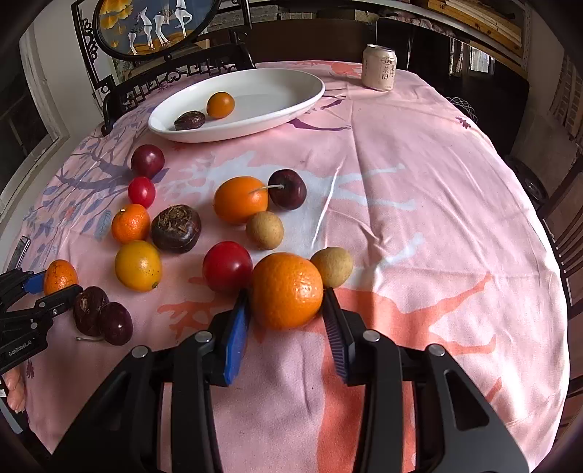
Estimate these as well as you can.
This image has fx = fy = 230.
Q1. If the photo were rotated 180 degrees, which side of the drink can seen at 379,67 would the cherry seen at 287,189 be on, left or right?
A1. Right.

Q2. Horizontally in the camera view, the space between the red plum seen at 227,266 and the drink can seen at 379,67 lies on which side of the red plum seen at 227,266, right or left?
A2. Right.

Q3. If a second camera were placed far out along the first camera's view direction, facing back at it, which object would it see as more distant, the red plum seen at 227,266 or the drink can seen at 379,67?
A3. The red plum.

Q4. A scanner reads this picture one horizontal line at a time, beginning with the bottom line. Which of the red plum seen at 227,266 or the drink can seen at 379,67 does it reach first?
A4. The red plum.

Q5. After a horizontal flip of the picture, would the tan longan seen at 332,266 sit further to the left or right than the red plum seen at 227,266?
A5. Left.

